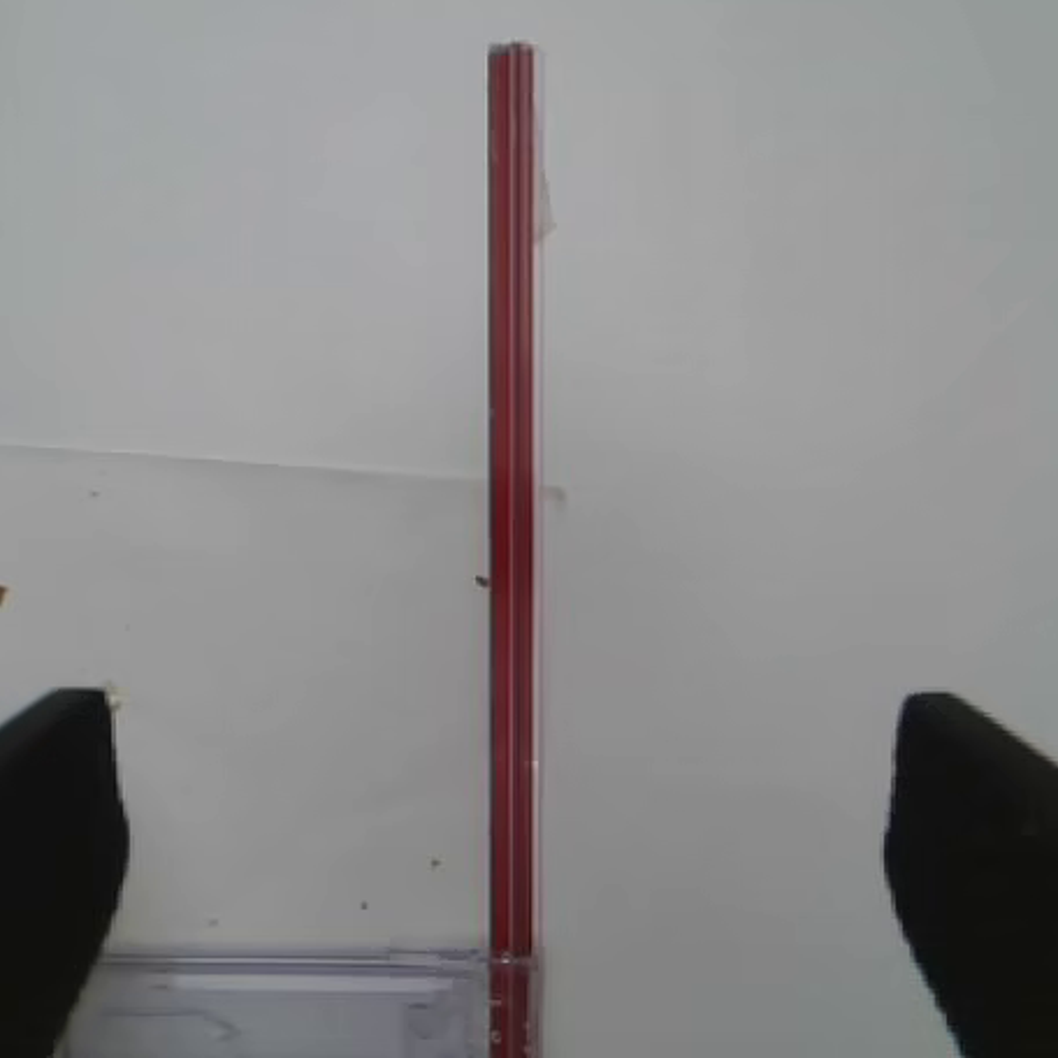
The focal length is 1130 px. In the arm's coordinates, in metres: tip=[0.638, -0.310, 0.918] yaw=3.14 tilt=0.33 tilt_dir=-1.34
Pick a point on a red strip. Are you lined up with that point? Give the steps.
Red strip: pixel (513, 119)
Spot straight below the gripper: (550, 567)
Offset right in the picture ≈ -0.009 m
Offset up in the picture ≈ 0.104 m
Picture right, in the arm's axes = (cos(yaw), sin(yaw)) = (cos(3.14), sin(3.14)) = (-1.000, 0.002)
Picture up, in the arm's axes = (-sin(yaw), cos(yaw)) = (-0.002, -1.000)
Move = offset right · picture right + offset up · picture up = -0.009 · (-1.000, 0.002) + 0.104 · (-0.002, -1.000) = (0.009, -0.104) m
New position = tip + move = (0.638, -0.310) + (0.009, -0.104) = (0.647, -0.414) m
Length of the move = √(0.009² + (-0.104)²) = 0.104 m
Lined up (within 0.02 m)? 0.104 ≥ 0.02, so no
